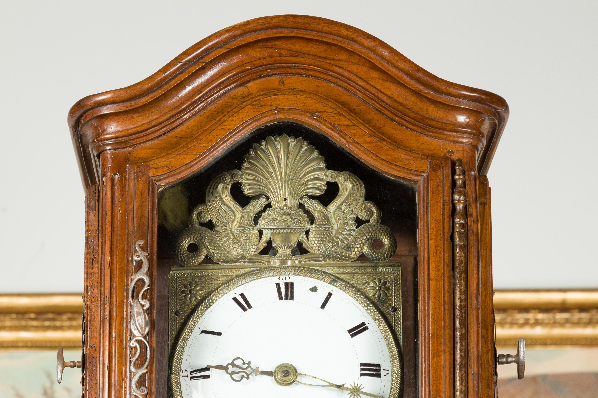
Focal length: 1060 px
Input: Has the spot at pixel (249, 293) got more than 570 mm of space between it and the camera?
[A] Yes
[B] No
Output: [A] Yes
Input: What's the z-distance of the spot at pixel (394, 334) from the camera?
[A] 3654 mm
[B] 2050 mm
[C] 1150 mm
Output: [C] 1150 mm
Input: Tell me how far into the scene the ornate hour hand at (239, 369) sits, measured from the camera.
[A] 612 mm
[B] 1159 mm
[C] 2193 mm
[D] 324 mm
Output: [B] 1159 mm
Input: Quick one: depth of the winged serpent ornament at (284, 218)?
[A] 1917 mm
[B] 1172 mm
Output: [B] 1172 mm
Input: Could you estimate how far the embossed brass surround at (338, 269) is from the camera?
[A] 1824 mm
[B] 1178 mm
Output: [B] 1178 mm
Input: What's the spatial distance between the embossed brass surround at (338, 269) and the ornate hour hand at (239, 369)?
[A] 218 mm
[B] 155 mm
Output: [B] 155 mm
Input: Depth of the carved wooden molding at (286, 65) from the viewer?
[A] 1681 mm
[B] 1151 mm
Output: [B] 1151 mm
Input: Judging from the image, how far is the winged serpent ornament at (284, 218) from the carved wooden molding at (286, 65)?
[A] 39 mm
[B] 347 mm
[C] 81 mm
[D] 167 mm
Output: [D] 167 mm
